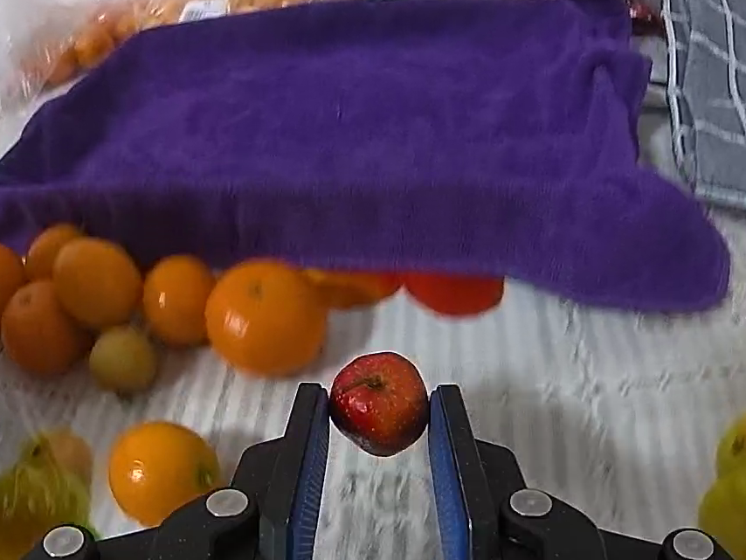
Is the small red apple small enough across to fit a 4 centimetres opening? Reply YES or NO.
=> YES
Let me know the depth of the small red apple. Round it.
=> 11 centimetres
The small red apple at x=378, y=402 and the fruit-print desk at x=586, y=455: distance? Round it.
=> 8 centimetres
